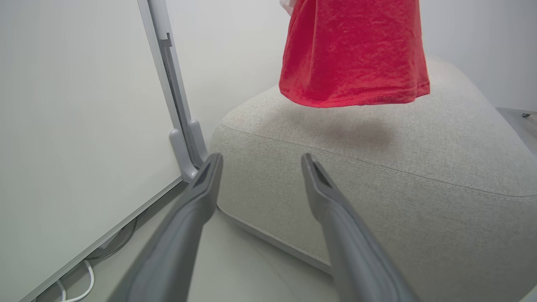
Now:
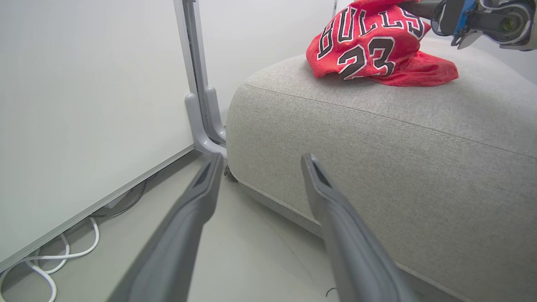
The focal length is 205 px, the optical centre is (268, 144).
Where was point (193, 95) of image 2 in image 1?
[177, 131]
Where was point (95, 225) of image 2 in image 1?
[90, 267]
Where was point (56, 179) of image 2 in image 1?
[48, 229]
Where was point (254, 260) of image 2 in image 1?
[245, 289]
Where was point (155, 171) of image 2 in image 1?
[145, 207]
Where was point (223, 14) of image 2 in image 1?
[200, 52]
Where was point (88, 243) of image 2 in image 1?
[84, 286]
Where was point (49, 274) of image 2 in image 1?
out of view
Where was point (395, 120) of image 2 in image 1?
[352, 158]
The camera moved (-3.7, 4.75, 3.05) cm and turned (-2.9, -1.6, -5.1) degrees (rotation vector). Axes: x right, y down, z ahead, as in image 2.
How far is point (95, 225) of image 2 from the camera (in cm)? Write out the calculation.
In image 1: (90, 267)
Lens distortion: too large to triangulate
Depth ≈ 49.6 cm
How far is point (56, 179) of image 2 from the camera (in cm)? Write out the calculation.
In image 1: (48, 229)
Lens distortion: too large to triangulate
Depth ≈ 39.0 cm
